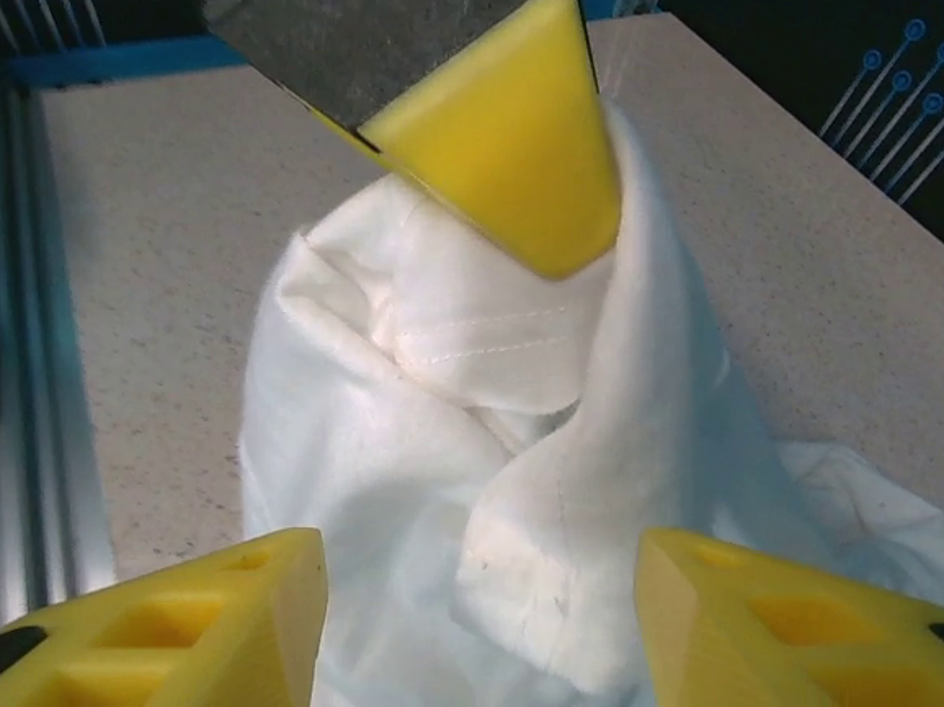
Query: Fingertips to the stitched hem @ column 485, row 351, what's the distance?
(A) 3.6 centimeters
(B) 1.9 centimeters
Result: (A)
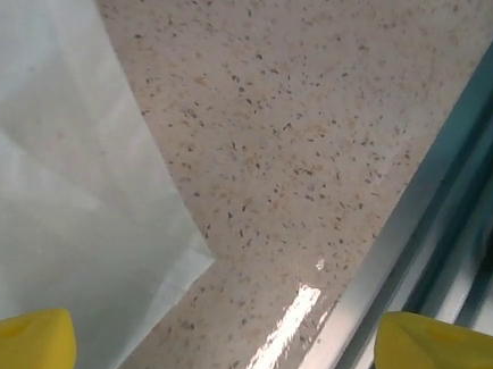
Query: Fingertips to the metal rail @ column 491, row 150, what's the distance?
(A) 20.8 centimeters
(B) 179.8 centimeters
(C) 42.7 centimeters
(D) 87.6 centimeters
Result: (A)
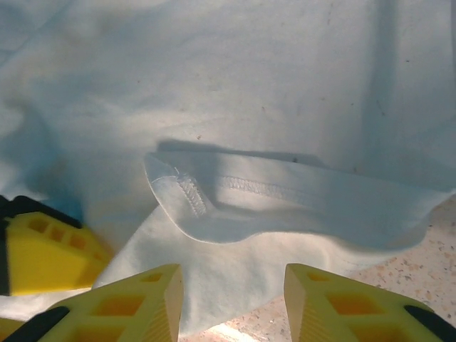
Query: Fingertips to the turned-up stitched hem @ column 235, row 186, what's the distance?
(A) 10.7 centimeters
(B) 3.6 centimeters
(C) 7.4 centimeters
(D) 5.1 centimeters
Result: (C)
